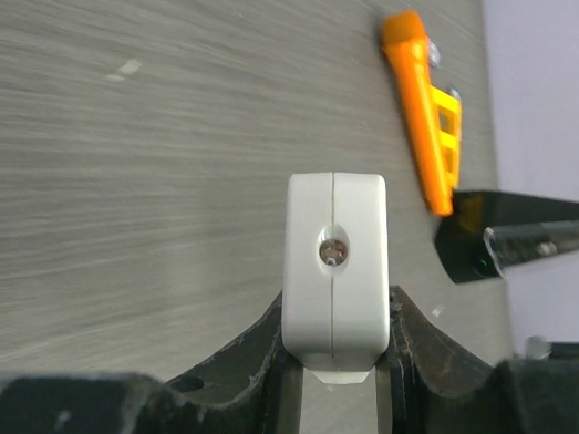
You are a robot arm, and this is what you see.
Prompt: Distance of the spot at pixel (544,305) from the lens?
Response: 781 mm

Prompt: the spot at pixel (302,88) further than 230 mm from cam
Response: yes

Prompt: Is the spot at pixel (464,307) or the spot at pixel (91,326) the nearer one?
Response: the spot at pixel (91,326)

